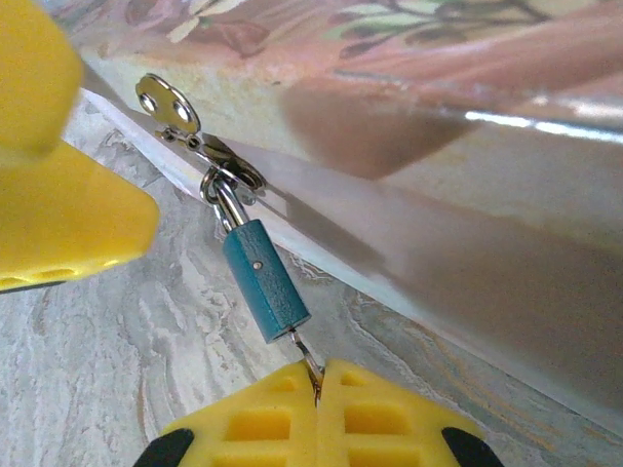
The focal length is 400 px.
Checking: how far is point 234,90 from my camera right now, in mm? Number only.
59
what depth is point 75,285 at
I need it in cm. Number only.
19.7
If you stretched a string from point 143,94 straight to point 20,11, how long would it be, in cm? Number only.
4.5
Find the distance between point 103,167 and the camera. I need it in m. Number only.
0.105
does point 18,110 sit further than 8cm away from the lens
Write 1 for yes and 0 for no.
0
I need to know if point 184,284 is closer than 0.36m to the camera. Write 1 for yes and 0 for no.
1
